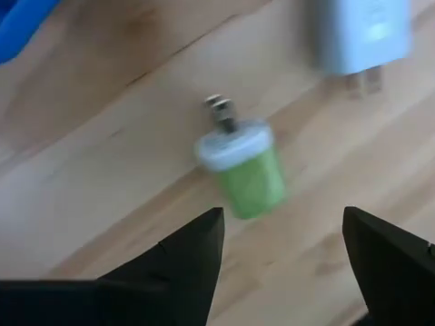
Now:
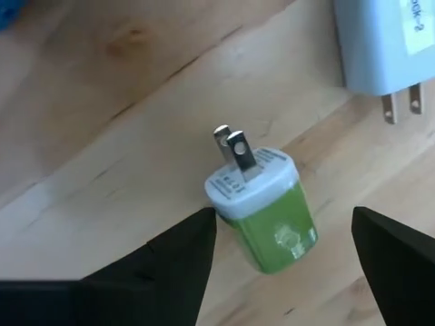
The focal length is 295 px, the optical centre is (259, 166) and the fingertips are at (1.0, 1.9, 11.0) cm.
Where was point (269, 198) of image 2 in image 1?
[246, 155]
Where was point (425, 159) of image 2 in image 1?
[384, 133]
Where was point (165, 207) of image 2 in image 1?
[164, 165]
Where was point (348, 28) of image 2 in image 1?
[321, 21]
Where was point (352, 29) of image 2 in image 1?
[325, 22]
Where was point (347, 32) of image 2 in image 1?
[321, 24]
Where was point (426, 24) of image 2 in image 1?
[385, 19]
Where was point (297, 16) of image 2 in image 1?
[280, 10]
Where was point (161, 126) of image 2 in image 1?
[164, 95]
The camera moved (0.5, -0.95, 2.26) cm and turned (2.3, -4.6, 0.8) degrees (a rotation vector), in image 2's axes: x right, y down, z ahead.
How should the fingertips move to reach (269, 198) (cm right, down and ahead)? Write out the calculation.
Match in image 1: (246, 155)
Lens distortion: small
Without the rotation = (246, 155) rotated by (-2.3, 4.6, -0.8) degrees = (270, 167)
Disparity in y = 167 - 198 = -31 px
Pixels from centre = 167 - 166 = 1 px
Depth = (focal length × move down - pixels from centre × move ahead) / disparity = (295 × (-0.95) - 1 × 2.26) / (-31) = (-280.25 - 2.26) / (-31) = -282.51 / (-31) = 9.1 cm
Right of the camera = (x - centre x) × depth / focal length = (269 - 259) × 9.1 / 295 = 0.3 cm
Down from the camera = (y - centre y) × depth / focal length = (198 - 166) × 9.1 / 295 = 1.0 cm
From the fingertips = (right, down, depth) - fingertips = (0.3, 1.0, 9.1) - (1.0, 1.9, 11.0) = (-0.7, -0.9, -1.9) cm
Would the fingertips close on that exact spot? maybe
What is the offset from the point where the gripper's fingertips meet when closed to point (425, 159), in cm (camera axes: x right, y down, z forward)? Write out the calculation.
Match in image 1: (384, 133)
Lens distortion: small
Without the rotation = (384, 133) rotated by (-2.3, 4.6, -0.8) degrees = (412, 142)
Disparity in y = 142 - 159 = -17 px
Pixels from centre = 142 - 166 = -24 px
Depth = (focal length × move down - pixels from centre × move ahead) / disparity = (295 × (-0.95) - (-24) × 2.26) / (-17) = (-280.25 - (-54.24)) / (-17) = -226.01 / (-17) = 13.3 cm
Right of the camera = (x - centre x) × depth / focal length = (425 - 259) × 13.3 / 295 = 7.5 cm
Down from the camera = (y - centre y) × depth / focal length = (159 - 166) × 13.3 / 295 = -0.3 cm
From the fingertips = (right, down, depth) - fingertips = (7.5, -0.3, 13.3) - (1.0, 1.9, 11.0) = (6.5, -2.2, 2.3) cm
Would the fingertips close on that exact spot? no
